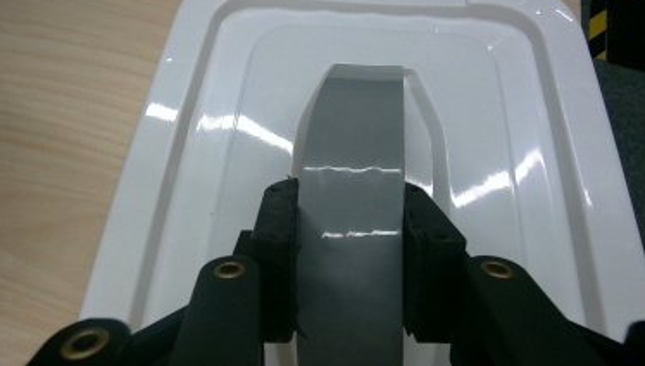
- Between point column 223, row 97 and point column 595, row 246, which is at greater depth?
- point column 223, row 97
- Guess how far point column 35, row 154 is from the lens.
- 7.9 inches
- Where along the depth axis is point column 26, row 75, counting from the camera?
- 8.7 inches
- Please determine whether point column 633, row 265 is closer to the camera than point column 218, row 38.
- yes
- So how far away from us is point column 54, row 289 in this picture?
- 6.9 inches
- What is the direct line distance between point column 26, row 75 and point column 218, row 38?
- 4.7 inches
